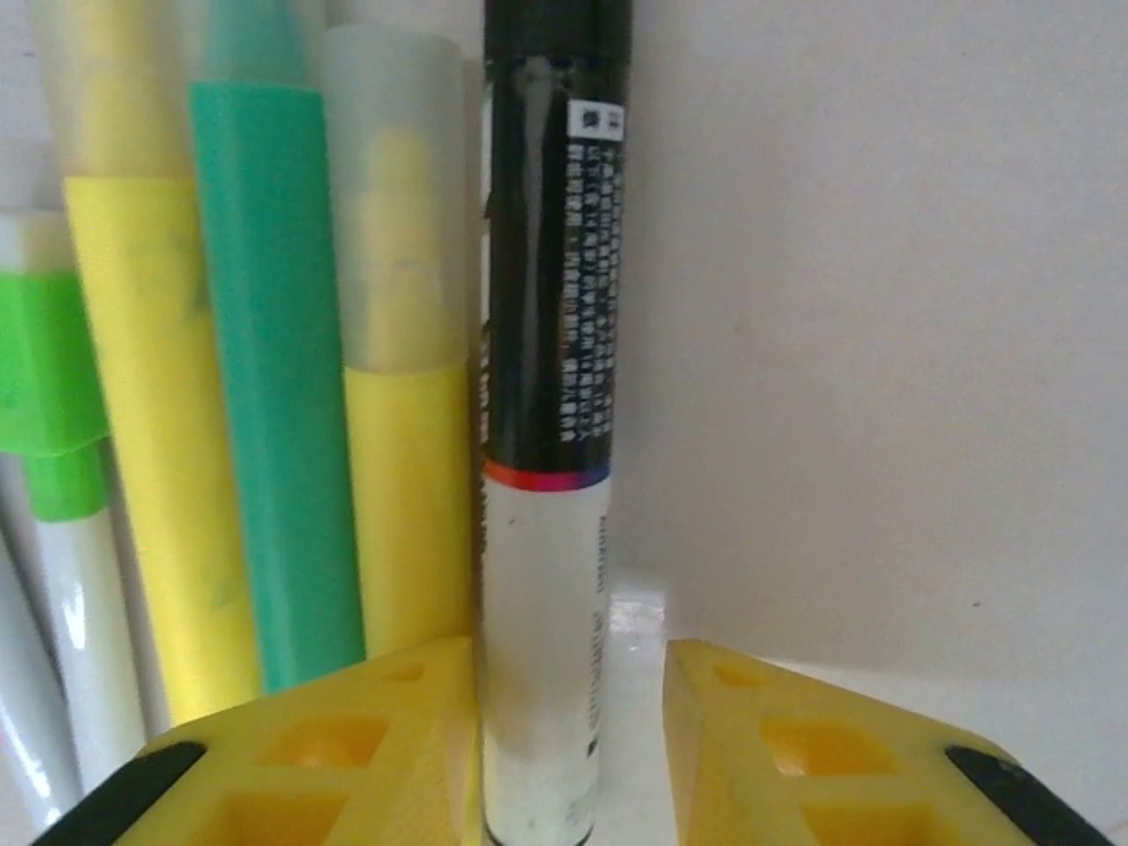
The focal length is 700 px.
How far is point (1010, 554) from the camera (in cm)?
8.8
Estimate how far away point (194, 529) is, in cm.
9.2
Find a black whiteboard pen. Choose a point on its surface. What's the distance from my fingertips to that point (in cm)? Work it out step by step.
Where the fingertips would meet: at (570, 670), depth ~ 9.4 cm
Black whiteboard pen: at (557, 53), depth ~ 6.7 cm
Ahead = object depth - fingertip depth = 6.7 - 9.4 = -2.7 cm
Right of the fingertips ~ -0.2 cm
Down from the fingertips ~ -7.0 cm
Straight-line distance = sqrt(ahead**2 + right**2 + down**2) = sqrt((-2.7)**2 + (-0.2)**2 + (-7.0)**2) = 7.5 cm
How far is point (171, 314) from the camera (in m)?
0.083
